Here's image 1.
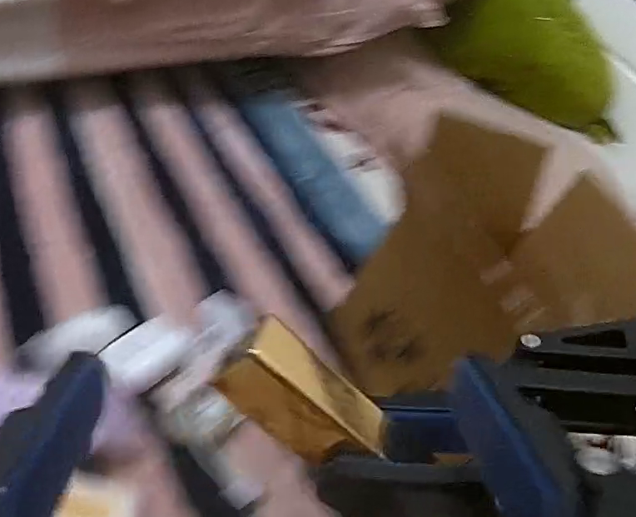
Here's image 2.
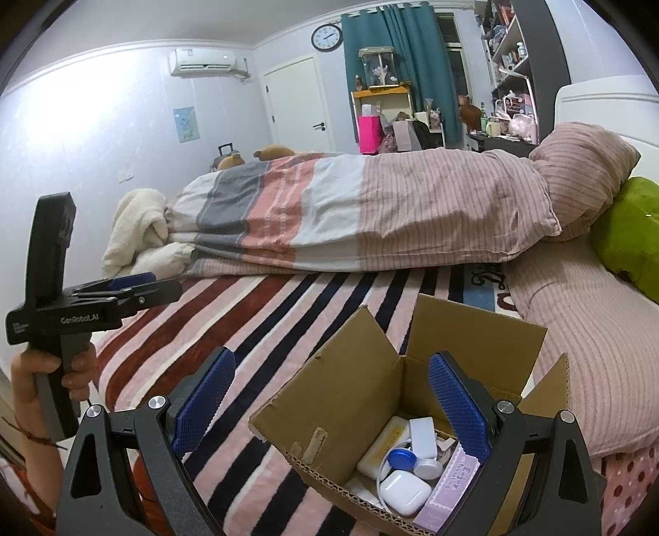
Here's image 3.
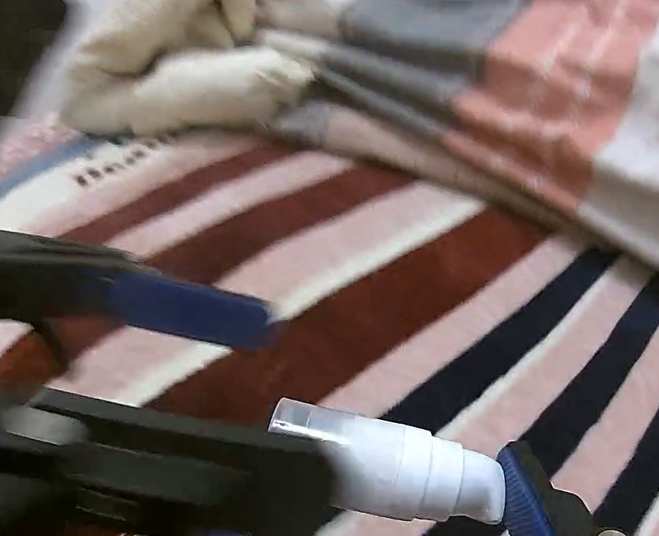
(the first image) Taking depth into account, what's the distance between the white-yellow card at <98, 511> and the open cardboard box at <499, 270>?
Around 21.3 cm
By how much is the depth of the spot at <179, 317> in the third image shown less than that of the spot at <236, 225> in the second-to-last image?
53.8 cm
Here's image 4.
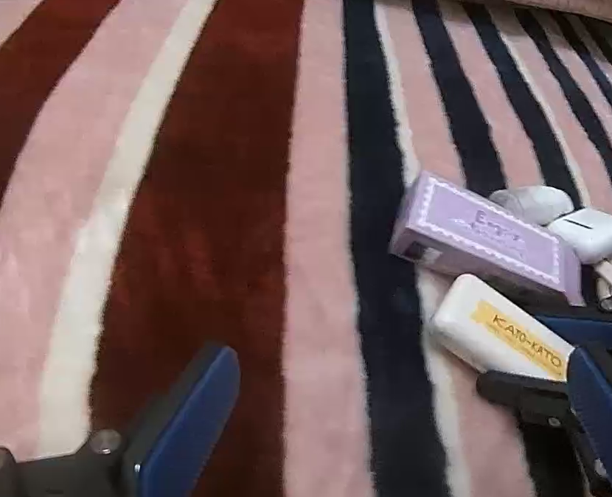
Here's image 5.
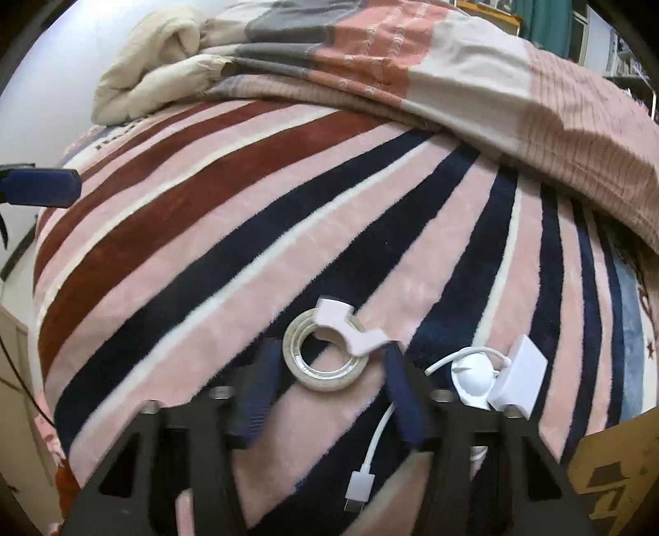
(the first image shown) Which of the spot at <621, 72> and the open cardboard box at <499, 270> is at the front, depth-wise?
The open cardboard box at <499, 270>
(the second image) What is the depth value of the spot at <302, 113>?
Around 280.3 cm
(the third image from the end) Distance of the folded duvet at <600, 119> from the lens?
Around 37.4 cm
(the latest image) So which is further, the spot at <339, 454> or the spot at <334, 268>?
The spot at <334, 268>
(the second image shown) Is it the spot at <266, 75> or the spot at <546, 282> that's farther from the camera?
The spot at <266, 75>
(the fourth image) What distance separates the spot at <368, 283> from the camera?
Around 20.4 cm
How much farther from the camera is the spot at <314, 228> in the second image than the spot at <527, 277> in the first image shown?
20.0 cm
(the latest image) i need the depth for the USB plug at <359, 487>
Around 8.5 cm
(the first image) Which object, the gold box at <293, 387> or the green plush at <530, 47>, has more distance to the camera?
The green plush
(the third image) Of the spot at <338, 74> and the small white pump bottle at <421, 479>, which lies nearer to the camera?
The small white pump bottle at <421, 479>
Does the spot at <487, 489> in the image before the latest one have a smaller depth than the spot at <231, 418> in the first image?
Yep
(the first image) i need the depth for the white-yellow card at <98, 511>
Around 20.1 cm
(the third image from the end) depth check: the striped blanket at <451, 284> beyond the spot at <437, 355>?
Yep
